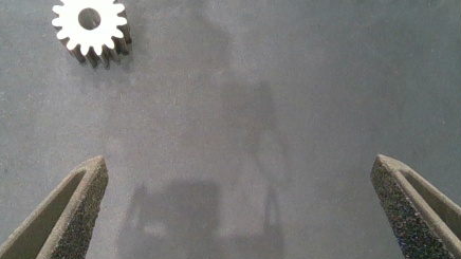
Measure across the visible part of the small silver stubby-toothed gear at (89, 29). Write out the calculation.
Real size: about 4.7 cm
Edges: (58, 29), (128, 29)
Apparent size = 128 - 58 = 70 px
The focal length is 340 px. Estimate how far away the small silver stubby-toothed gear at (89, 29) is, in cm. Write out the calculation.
Depth = focal length * real size / apparent size = 340 * 4.7 / 70 = 22.8 cm
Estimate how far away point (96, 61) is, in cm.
26.5
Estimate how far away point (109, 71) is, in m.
0.266
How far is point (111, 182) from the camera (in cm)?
26.6
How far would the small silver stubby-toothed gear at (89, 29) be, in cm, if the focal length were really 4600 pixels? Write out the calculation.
Depth = focal length * real size / apparent size = 4600 * 4.7 / 70 = 308.9 cm
